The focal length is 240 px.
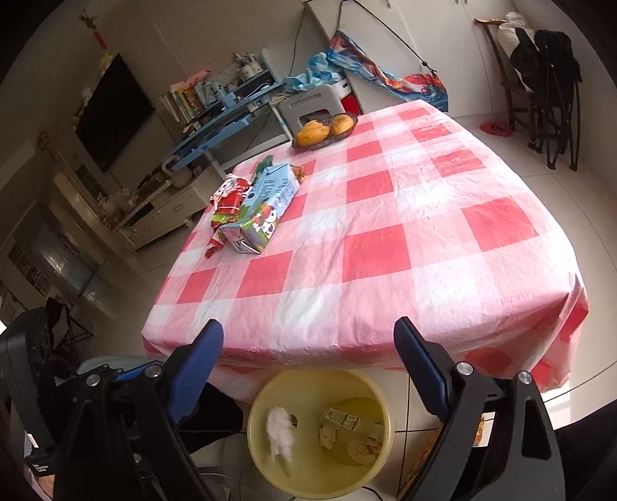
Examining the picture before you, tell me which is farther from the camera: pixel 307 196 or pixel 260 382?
pixel 260 382

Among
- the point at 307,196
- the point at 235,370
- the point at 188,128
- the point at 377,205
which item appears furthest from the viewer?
the point at 188,128

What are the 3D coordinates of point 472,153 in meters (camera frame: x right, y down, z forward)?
(0.196, -0.125, 0.211)

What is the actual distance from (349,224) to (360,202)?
0.114ft

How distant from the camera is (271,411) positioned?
1.089 ft

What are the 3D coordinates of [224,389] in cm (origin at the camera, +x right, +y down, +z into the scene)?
(-14.6, 22.8, 35.1)

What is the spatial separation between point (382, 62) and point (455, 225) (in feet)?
3.80

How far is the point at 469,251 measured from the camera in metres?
0.14

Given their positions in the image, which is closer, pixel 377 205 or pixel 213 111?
pixel 377 205

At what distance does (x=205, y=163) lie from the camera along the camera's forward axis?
1.55m

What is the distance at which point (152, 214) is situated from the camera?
66.60 inches

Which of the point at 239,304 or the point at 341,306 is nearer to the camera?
the point at 341,306

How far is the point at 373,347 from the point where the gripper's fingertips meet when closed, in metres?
0.05

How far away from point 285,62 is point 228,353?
1.53 metres

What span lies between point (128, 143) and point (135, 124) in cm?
27.2

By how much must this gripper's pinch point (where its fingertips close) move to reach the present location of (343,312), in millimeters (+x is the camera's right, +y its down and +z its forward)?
(24, 2, 36)

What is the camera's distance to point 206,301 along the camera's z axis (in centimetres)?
25.0

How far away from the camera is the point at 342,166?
1.065ft

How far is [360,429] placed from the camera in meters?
0.38

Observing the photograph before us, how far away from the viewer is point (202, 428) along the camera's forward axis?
332 mm

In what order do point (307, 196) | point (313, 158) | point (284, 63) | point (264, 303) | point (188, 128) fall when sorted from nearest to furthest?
point (264, 303) < point (307, 196) < point (313, 158) < point (284, 63) < point (188, 128)

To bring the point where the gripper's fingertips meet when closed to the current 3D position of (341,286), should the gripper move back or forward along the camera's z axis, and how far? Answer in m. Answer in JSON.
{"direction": "forward", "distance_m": 0.053}

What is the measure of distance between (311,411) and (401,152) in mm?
487

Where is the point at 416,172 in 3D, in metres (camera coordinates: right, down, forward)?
(0.122, -0.097, 0.236)

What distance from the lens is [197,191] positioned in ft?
4.77

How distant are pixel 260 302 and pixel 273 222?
0.10 m

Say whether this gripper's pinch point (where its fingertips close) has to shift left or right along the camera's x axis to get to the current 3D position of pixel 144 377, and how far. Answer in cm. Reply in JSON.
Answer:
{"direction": "left", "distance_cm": 5.9}
